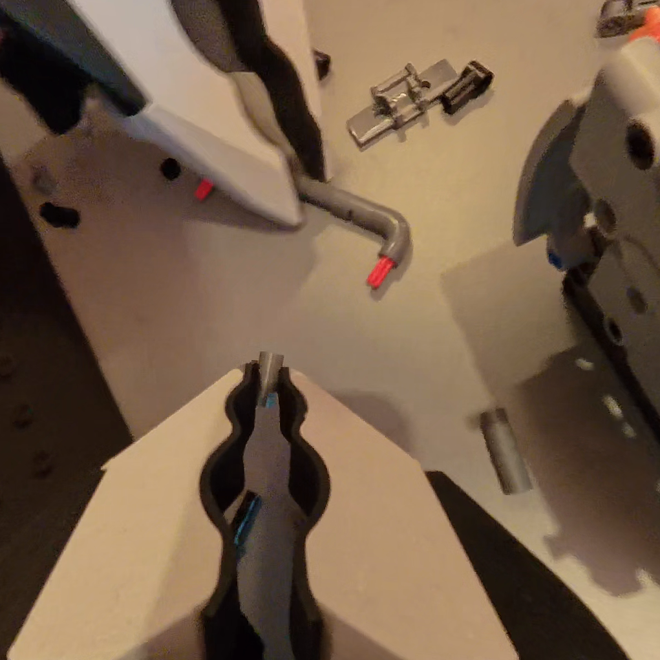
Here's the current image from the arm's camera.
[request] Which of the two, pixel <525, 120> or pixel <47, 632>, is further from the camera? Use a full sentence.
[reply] Between pixel <47, 632> and pixel <525, 120>, the one that lies farther from the camera is pixel <525, 120>.
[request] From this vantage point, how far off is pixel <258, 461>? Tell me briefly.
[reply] The photo places pixel <258, 461> at a depth of 16.7 cm.
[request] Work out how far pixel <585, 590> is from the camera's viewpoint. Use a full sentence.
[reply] The distance from the camera to pixel <585, 590> comes out to 13.5 cm.
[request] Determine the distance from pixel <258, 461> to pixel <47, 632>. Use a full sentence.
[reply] Measured in 3D, the distance from pixel <258, 461> to pixel <47, 632> is 11.2 cm.
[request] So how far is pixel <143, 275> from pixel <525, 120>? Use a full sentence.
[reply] Pixel <525, 120> lies at a distance from pixel <143, 275> of about 14.4 cm.
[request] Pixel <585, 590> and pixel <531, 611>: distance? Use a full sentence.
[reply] Pixel <531, 611> lies at a distance from pixel <585, 590> of about 8.4 cm.
